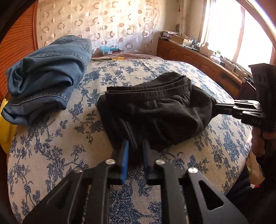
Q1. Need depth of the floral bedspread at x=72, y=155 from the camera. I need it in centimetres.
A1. Estimated at 12 centimeters.

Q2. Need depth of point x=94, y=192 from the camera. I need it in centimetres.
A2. Estimated at 5 centimeters.

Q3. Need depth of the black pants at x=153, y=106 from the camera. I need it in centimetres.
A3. Estimated at 14 centimeters.

